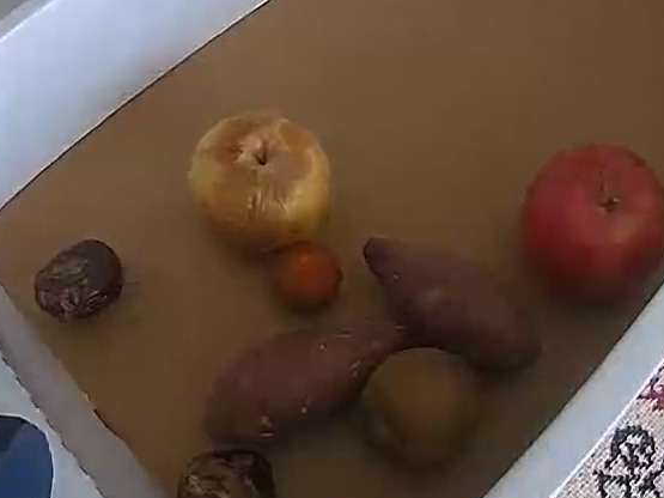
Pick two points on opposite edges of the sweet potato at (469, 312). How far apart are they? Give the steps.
Real span ~ 7.3 cm
Edge pixels: (373, 274), (538, 340)
Apparent span = sqrt((538 - 373)**2 + (340 - 274)**2) = 178 px
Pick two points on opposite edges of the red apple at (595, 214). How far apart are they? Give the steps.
Real span ~ 6.6 cm
Edge pixels: (595, 144), (595, 302)
Apparent span = 302 - 144 = 158 px
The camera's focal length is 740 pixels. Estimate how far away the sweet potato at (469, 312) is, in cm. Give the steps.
Depth = focal length * real span / apparent span = 740 * 7.3 / 178 = 30.3 cm
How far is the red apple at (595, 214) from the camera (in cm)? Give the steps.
Depth = focal length * real span / apparent span = 740 * 6.6 / 158 = 30.9 cm
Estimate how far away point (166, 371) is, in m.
0.318
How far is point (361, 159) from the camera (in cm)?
37.2
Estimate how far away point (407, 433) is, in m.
0.263
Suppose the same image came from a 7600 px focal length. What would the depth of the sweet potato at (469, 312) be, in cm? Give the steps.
Depth = focal length * real span / apparent span = 7600 * 7.3 / 178 = 311.7 cm
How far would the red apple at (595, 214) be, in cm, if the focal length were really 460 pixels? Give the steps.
Depth = focal length * real span / apparent span = 460 * 6.6 / 158 = 19.2 cm
